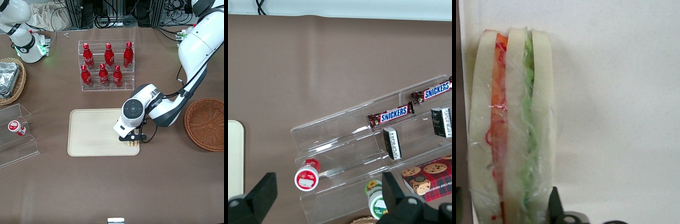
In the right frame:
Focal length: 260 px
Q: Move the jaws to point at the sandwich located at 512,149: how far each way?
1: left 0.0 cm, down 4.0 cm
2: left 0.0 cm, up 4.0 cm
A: 2: left 0.0 cm, up 4.0 cm
